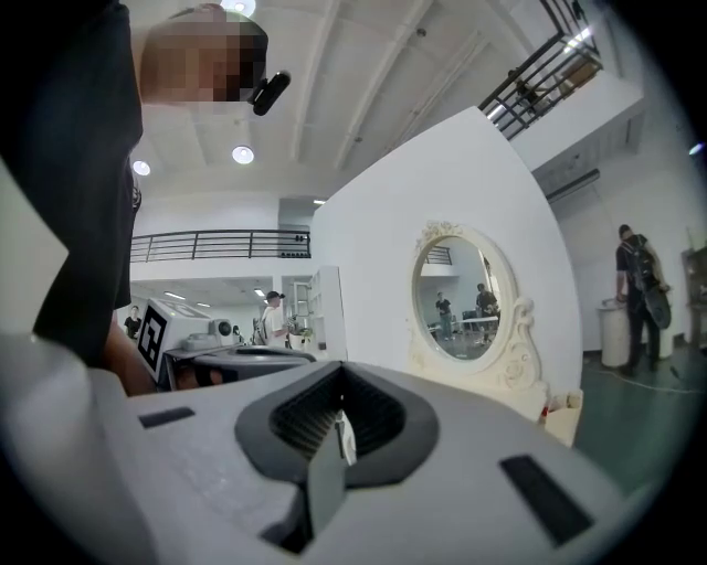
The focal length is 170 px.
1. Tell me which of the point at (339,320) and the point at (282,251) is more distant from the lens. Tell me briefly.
The more distant is the point at (282,251).
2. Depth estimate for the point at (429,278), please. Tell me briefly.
0.86 meters from the camera.
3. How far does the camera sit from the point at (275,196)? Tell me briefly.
I'd estimate 4.51 meters.
